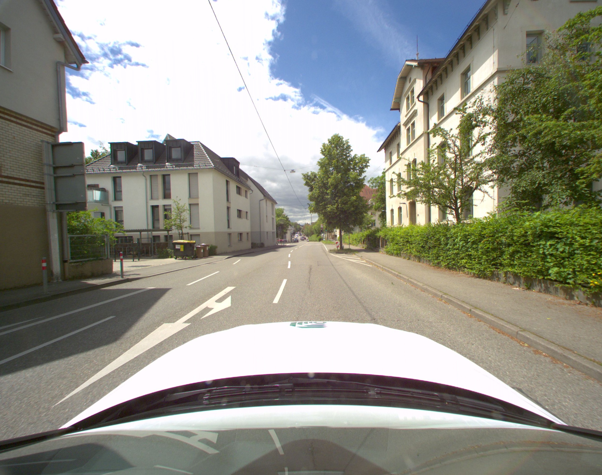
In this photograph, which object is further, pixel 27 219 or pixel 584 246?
pixel 27 219

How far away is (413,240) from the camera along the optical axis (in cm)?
1137

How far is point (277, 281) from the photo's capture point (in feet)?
25.5

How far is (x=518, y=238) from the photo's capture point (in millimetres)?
5550

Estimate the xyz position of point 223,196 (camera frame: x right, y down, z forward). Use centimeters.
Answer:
(-836, -405, 2308)

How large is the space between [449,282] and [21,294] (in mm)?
11491

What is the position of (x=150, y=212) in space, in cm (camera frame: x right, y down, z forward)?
(-1464, -218, 2132)

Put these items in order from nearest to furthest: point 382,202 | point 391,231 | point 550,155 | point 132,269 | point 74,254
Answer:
point 550,155, point 74,254, point 132,269, point 391,231, point 382,202

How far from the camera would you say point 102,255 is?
9.62 meters

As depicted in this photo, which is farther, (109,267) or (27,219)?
(109,267)

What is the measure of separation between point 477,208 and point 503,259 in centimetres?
889

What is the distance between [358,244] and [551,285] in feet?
76.9

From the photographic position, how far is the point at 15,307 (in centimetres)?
524

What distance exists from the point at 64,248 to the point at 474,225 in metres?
13.8

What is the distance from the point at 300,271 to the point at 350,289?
3.80 meters

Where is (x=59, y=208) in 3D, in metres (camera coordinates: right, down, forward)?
(-8.37, -0.93, 7.68)

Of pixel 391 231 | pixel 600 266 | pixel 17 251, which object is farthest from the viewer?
pixel 391 231

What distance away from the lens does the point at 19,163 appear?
695cm

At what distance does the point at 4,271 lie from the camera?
6.44 meters

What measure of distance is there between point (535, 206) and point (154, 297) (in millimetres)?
11306

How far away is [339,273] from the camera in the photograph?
9.35 m

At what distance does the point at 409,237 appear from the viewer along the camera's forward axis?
39.0 ft

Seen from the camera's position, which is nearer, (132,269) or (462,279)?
(462,279)
